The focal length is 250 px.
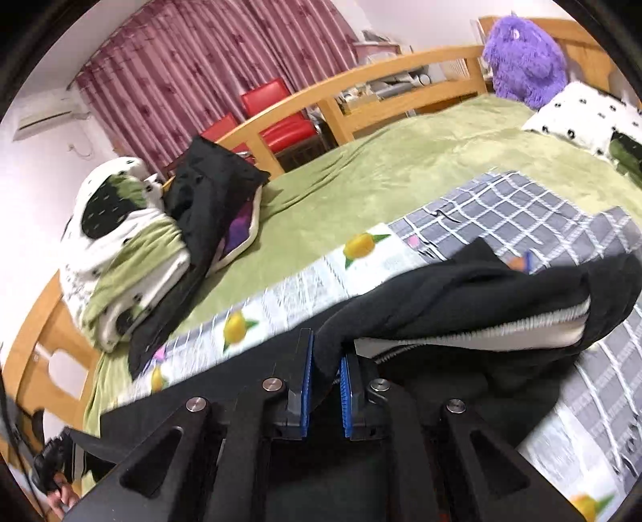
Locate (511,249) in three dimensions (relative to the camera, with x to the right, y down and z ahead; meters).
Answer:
(0.236, -0.031, 0.250)

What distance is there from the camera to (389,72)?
60.9cm

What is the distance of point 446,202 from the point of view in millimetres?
371

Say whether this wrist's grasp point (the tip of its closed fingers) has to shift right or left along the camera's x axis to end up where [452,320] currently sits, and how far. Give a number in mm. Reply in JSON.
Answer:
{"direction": "right", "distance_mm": 53}

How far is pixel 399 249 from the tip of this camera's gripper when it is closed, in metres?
0.249

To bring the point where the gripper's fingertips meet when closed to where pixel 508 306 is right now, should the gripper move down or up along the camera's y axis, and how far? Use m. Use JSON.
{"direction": "up", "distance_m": 0.021}

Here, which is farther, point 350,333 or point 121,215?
point 121,215

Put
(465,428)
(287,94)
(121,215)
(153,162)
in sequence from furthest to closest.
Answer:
(153,162) → (287,94) → (121,215) → (465,428)

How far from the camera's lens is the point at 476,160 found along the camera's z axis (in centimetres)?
42.5

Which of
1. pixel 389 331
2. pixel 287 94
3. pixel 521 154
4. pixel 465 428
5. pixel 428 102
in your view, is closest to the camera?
pixel 465 428

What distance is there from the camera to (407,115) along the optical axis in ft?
2.407

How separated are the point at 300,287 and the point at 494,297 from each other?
308mm

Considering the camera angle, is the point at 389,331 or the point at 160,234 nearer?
the point at 389,331

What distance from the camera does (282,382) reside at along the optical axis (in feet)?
0.256

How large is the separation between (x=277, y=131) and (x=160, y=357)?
1.524 meters

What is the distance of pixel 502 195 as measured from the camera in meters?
0.318

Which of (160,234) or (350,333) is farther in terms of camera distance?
(160,234)

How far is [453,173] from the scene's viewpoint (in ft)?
1.390

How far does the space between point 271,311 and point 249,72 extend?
2.054 metres

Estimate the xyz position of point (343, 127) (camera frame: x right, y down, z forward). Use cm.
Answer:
(6.1, -49.7, 73.9)

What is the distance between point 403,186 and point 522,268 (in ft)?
1.012

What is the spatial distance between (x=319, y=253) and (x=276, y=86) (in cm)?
178.0

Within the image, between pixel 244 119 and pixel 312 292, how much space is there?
192.1cm

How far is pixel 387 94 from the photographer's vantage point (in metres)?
1.300

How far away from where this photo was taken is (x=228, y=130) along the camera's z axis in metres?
1.610

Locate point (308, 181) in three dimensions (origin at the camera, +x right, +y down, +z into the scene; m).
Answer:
(-0.049, -0.264, 0.676)

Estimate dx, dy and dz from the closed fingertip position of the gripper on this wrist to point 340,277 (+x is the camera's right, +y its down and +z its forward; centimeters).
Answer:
(2.1, -3.2, 22.5)
